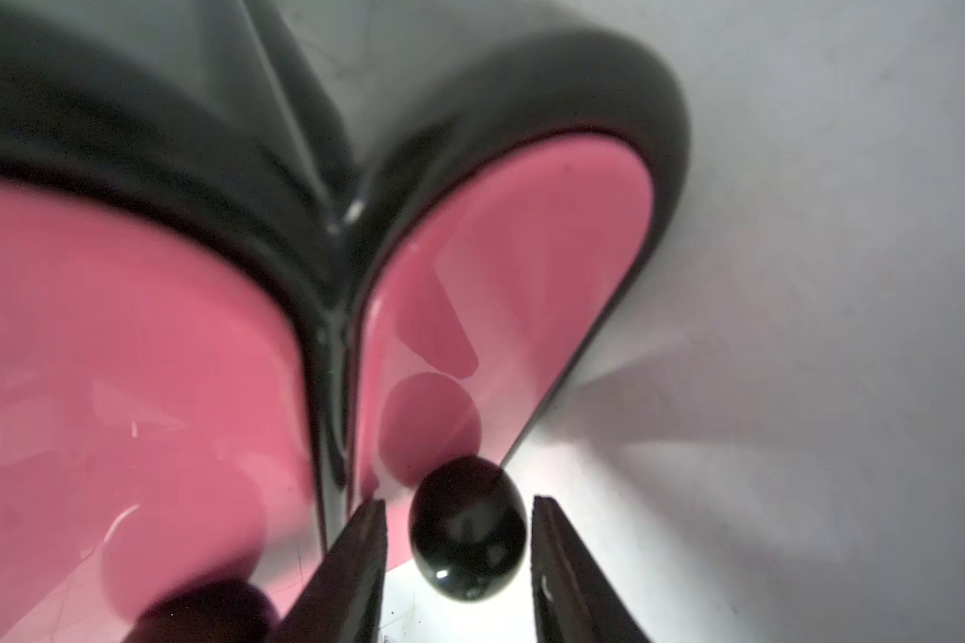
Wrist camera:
side shift to align with the bottom knob at column 466, row 541: right 0.1 centimeters
